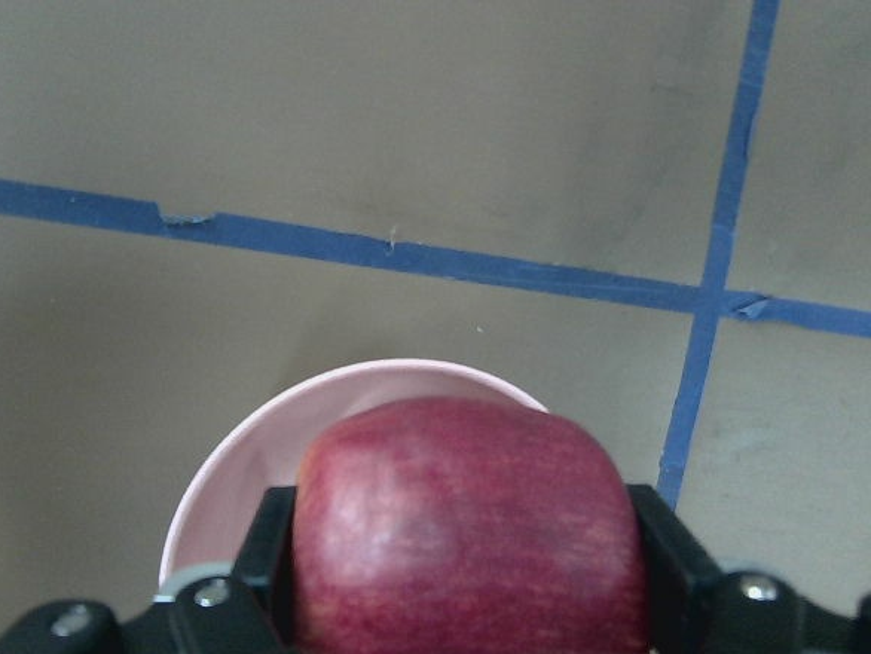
The distance from the fingertips to the apple is 4.1 centimeters.
